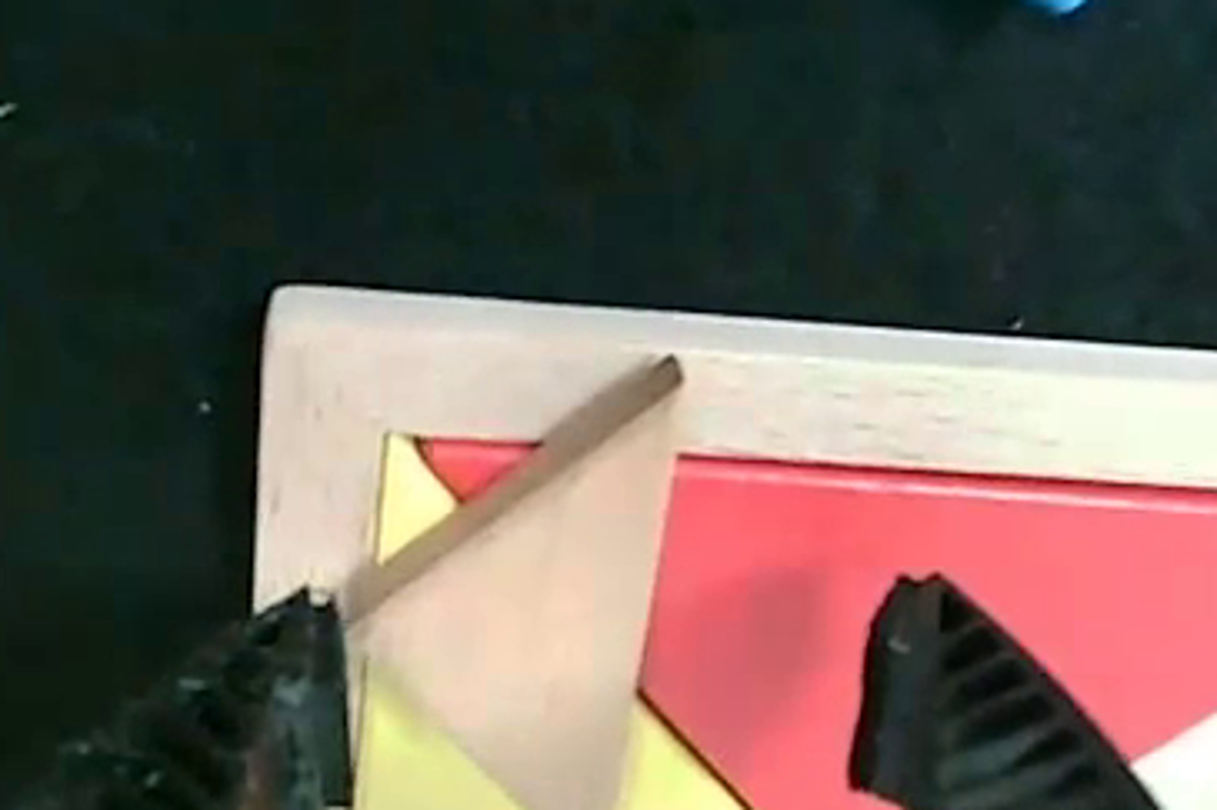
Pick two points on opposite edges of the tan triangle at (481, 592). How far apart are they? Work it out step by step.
Real span: about 2.7 cm
Endpoints: (350, 572), (644, 618)
Span in the image = sqrt((644 - 350)^2 + (618 - 572)^2) = 298 px
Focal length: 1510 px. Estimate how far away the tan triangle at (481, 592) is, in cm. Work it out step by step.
Depth = focal length * real span / span in the image = 1510 * 2.7 / 298 = 13.7 cm
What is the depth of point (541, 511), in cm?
13.0
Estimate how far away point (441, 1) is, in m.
0.120
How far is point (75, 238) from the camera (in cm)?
12.6
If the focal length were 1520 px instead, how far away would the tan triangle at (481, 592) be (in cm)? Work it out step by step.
Depth = focal length * real span / span in the image = 1520 * 2.7 / 298 = 13.8 cm
